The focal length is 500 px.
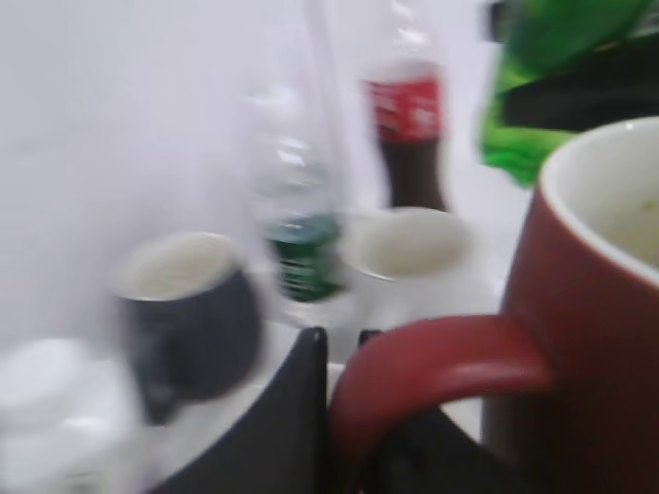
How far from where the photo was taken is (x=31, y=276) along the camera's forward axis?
346mm

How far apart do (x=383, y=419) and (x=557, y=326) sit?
0.027 metres

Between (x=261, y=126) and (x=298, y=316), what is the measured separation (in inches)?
5.84

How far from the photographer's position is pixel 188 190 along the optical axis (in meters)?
0.417

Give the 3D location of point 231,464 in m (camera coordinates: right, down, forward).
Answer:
(-0.013, 0.031, 0.067)

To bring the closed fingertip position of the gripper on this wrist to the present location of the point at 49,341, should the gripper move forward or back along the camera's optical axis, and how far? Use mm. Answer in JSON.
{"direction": "forward", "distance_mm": 108}

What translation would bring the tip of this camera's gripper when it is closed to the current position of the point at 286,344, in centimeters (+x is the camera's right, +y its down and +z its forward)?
(-3.5, 5.1, 26.1)

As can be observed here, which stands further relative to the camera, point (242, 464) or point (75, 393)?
point (75, 393)

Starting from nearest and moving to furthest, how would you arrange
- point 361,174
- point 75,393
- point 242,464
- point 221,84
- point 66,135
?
point 242,464, point 75,393, point 66,135, point 221,84, point 361,174

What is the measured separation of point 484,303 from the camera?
0.312 meters

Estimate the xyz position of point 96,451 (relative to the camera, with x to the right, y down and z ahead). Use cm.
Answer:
(-9.4, 9.0, 20.7)

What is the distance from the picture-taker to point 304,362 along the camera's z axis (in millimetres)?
97

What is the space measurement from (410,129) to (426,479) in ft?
1.133

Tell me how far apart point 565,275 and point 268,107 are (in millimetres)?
277

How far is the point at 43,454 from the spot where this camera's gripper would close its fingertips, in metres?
0.151

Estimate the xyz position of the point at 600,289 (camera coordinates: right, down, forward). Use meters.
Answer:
(0.034, 0.008, 0.064)

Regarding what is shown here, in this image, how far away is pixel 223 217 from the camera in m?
0.449

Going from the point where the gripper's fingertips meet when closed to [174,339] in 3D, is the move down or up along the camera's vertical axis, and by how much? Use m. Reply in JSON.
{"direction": "down", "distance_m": 0.031}

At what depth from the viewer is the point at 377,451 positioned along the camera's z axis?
75mm

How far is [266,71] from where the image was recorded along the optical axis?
0.439 m

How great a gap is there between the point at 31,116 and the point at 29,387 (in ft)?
0.632

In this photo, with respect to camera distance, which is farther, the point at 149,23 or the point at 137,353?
the point at 149,23

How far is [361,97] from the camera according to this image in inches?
20.90

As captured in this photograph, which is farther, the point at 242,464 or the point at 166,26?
the point at 166,26

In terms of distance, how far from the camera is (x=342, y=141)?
0.528m

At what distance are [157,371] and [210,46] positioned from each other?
24.5cm

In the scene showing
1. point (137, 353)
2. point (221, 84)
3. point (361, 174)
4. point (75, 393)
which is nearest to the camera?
point (75, 393)
